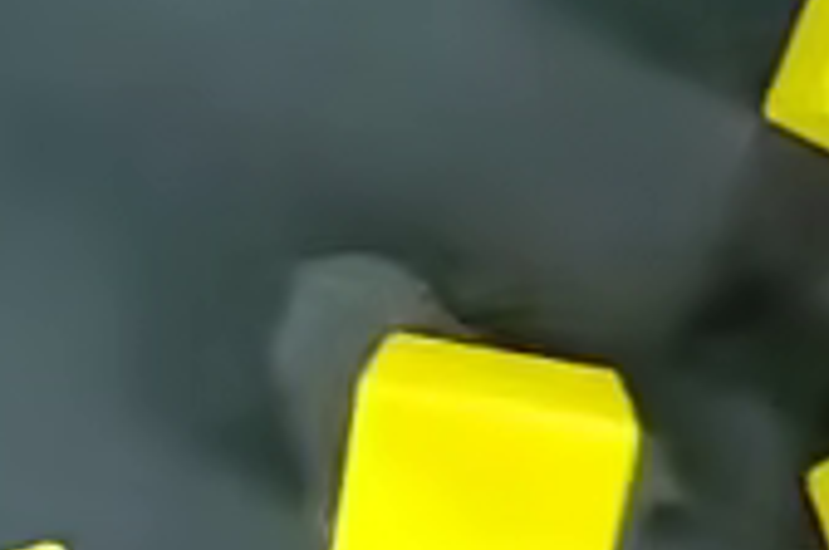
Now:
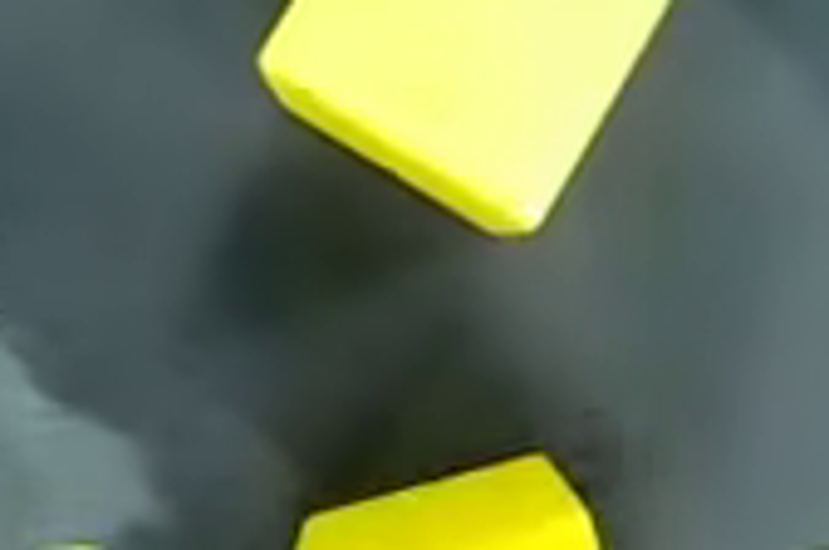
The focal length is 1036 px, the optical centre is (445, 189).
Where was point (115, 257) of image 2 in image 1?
[621, 272]
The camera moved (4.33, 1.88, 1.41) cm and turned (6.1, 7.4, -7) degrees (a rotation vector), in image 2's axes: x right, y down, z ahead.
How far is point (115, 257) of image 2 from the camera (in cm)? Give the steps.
Match in image 1: (621, 272)
Lens distortion: too large to triangulate
Depth by eye ~ 12.1 cm
